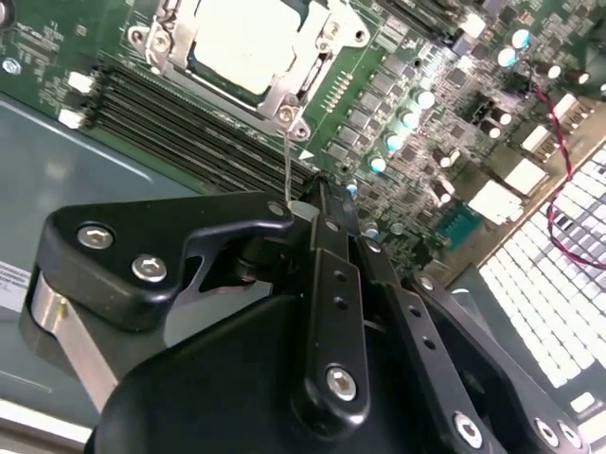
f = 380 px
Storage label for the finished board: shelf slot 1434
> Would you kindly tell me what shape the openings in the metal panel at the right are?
The openings in the panel look roughly four-sided, arranged in a grid.
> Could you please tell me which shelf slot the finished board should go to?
Shelf slot 1434
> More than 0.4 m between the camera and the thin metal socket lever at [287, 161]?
nope
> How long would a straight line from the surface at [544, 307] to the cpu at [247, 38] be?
approx. 0.181 m
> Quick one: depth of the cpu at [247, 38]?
approx. 0.178 m
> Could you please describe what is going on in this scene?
A black robotic gripper with jointed fingers reaches over a green circuit board inside a metal case. Its fingertips are near a thin piece of metal beside the processor socket. Long black slots, small electronic components and a perforated metal panel are also visible.
